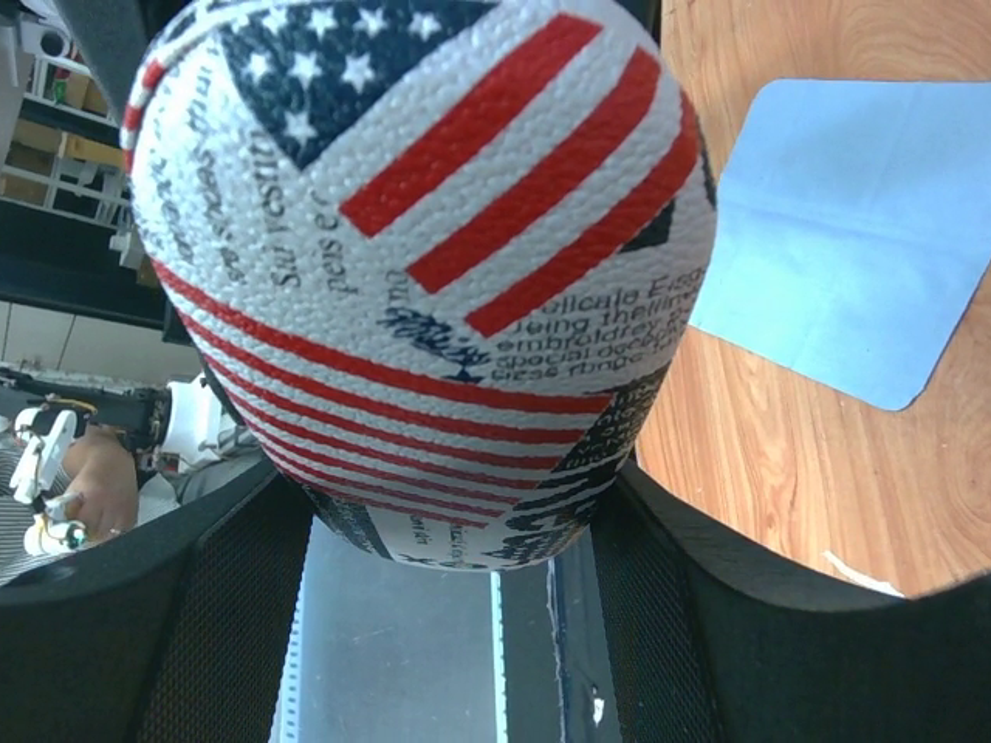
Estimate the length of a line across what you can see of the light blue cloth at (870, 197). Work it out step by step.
Physical size ~ 13.5 cm
Opposite edges: (794, 369), (922, 82)
Size in pixels = sqrt((922 - 794)**2 + (369 - 82)**2) = 314 px
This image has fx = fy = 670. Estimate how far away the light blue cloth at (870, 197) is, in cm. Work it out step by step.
Depth = focal length * physical size / size in pixels = 670 * 13.5 / 314 = 28.8 cm
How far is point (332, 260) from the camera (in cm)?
6.2
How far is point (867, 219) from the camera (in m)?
0.295
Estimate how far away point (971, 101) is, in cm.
26.9
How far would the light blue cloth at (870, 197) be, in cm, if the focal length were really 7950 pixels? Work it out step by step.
Depth = focal length * physical size / size in pixels = 7950 * 13.5 / 314 = 341.8 cm
